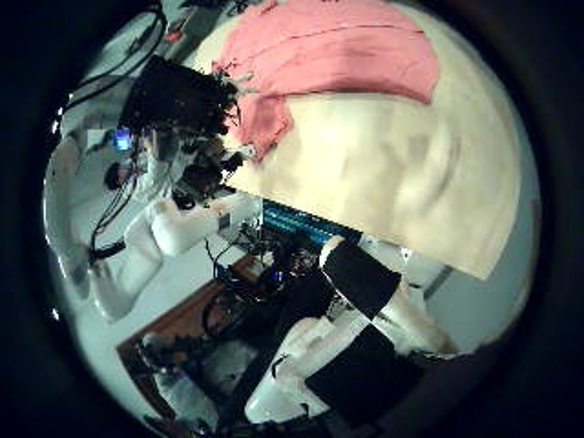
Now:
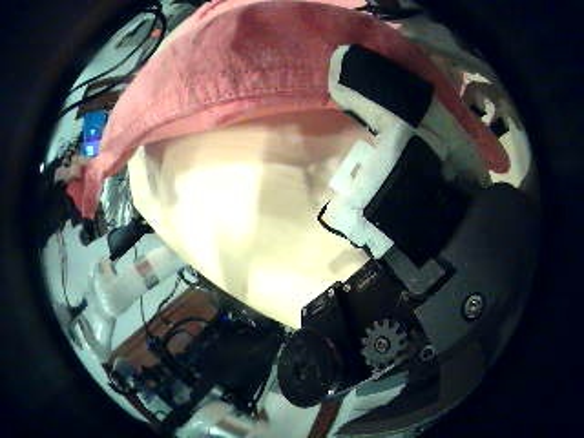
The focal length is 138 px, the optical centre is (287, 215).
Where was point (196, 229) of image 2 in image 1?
[295, 154]
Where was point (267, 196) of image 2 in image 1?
[363, 117]
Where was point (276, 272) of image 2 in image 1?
[366, 169]
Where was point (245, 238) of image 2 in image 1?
[345, 146]
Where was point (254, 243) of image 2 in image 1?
[352, 149]
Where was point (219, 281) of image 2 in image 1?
[306, 202]
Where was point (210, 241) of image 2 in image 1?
[309, 160]
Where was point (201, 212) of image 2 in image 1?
[305, 137]
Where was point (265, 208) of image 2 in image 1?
[361, 124]
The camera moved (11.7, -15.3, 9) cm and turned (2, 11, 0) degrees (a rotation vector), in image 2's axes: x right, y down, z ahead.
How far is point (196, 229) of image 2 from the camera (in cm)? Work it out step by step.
In image 1: (295, 154)
Lens distortion: too large to triangulate
Estimated depth ≈ 21.2 cm
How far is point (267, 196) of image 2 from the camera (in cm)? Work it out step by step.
In image 1: (363, 117)
Lens distortion: too large to triangulate
Estimated depth ≈ 13.8 cm
